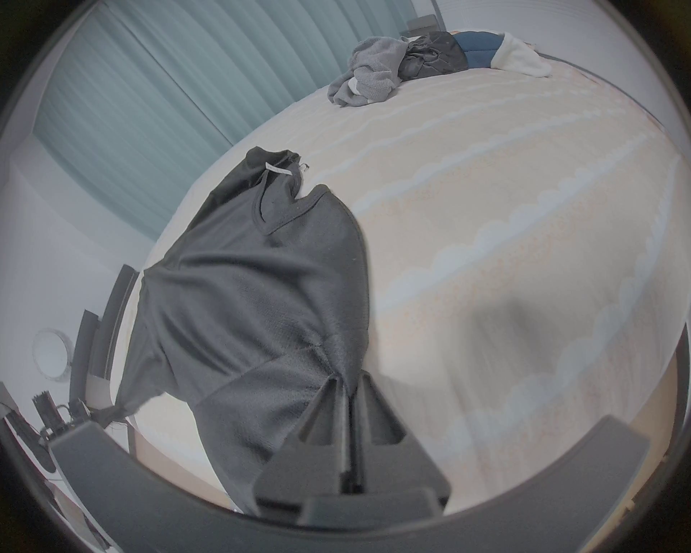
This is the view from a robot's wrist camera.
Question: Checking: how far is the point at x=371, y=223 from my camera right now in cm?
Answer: 12.4cm

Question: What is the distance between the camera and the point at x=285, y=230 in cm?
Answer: 15.3cm

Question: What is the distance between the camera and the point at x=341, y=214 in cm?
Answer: 13.2cm

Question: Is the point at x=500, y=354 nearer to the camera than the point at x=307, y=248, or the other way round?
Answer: the point at x=500, y=354

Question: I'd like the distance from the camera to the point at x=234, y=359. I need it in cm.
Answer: 12.0cm

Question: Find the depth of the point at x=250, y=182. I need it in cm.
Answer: 24.8cm

